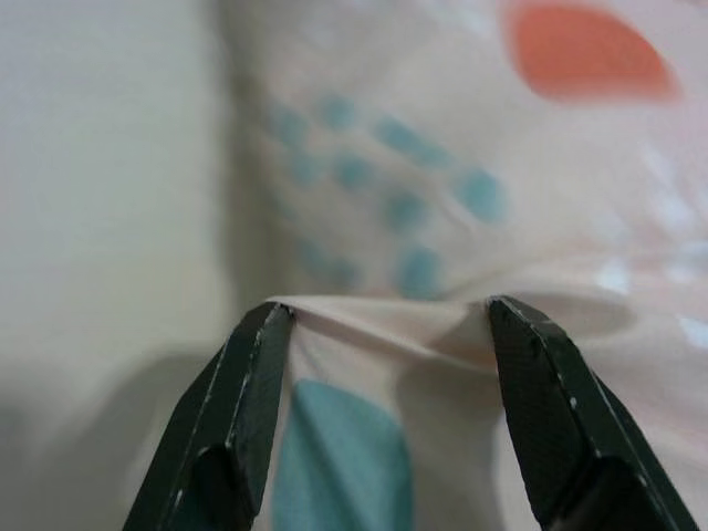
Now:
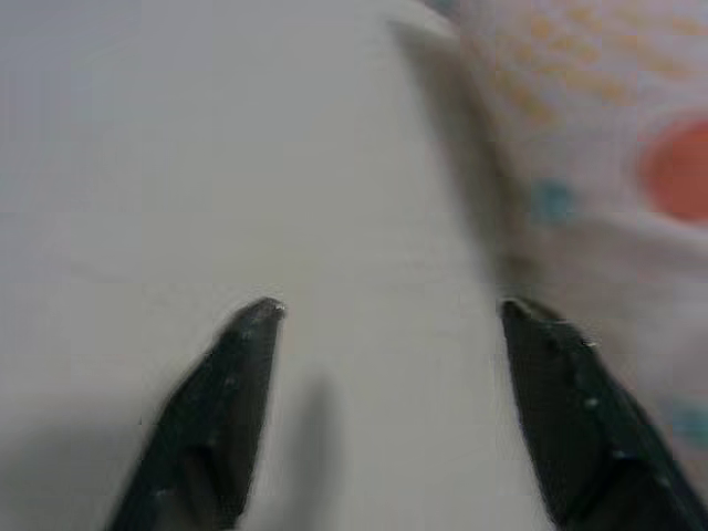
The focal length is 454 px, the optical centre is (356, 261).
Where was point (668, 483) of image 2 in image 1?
on the gripper
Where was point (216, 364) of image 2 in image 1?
on the gripper
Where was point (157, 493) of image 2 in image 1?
on the gripper
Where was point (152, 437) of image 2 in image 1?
on the gripper
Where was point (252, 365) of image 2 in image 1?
on the gripper
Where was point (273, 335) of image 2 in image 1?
on the gripper
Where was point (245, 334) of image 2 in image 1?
on the gripper
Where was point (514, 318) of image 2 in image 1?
on the gripper
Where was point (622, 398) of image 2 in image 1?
on the gripper
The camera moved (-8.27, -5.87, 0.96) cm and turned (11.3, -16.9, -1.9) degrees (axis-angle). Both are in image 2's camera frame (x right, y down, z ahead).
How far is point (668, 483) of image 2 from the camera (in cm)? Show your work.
In image 1: it moves with the camera, so can't triangulate
Depth ≈ 6.2 cm
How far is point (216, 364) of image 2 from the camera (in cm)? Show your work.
In image 1: it moves with the camera, so can't triangulate
Depth ≈ 8.0 cm
